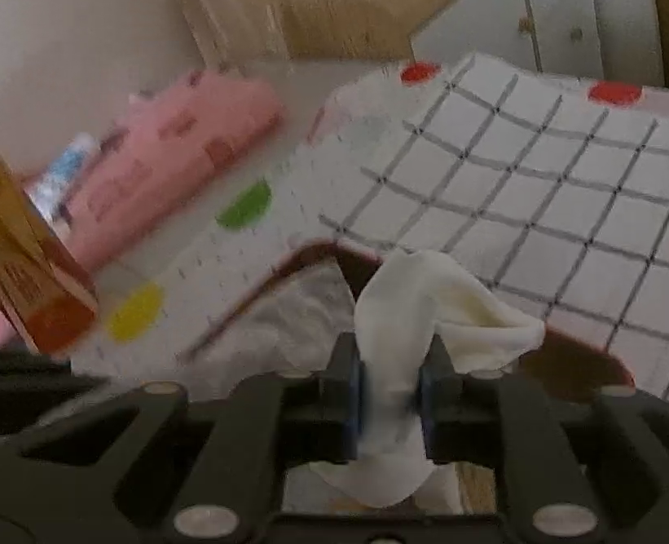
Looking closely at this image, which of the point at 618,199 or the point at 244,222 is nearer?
the point at 618,199

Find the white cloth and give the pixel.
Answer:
[434,311]

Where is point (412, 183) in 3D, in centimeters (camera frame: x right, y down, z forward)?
(5.4, -6.1, 41.6)

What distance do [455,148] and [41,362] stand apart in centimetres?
31.9

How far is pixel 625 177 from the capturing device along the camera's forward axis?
13.89 inches

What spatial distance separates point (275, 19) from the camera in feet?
2.039

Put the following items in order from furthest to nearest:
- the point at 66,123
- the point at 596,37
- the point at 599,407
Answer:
the point at 596,37
the point at 66,123
the point at 599,407

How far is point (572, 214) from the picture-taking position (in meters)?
0.349

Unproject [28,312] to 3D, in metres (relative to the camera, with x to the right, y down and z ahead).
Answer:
(-0.220, 0.034, 0.398)

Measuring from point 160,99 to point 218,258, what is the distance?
1.087 ft

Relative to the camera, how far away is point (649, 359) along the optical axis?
26.5 centimetres

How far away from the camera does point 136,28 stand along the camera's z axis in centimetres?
72.3

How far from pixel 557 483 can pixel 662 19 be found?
1065 mm

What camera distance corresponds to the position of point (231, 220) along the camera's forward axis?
1.530 feet

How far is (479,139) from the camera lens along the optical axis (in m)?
0.426

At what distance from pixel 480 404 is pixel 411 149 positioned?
0.349 meters

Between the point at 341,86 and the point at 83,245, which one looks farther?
the point at 341,86

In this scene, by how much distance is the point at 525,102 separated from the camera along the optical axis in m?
0.432
